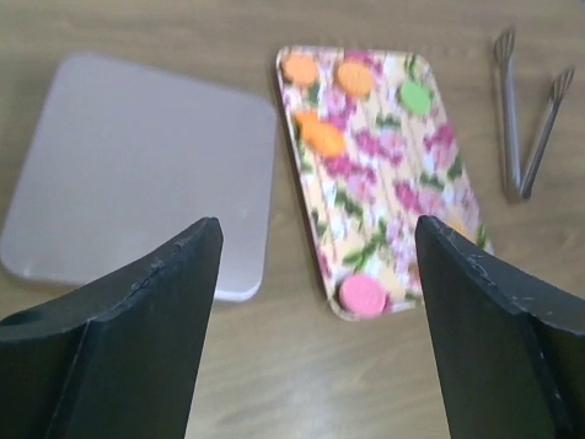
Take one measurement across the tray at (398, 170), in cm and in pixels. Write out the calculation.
Actual size ≈ 29.6 cm
Edge pixels: (357, 51), (415, 304)
Size in the image = √((415 - 357)² + (304 - 51)²) = 260 px
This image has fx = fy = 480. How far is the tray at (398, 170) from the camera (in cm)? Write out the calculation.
Distance = focal length × actual size / size in the image = 480 × 29.6 / 260 = 54.6 cm
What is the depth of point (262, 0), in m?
0.564
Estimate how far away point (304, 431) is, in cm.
40.5
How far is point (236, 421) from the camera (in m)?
0.386
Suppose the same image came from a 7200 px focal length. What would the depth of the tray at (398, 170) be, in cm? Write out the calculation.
Distance = focal length × actual size / size in the image = 7200 × 29.6 / 260 = 819.7 cm
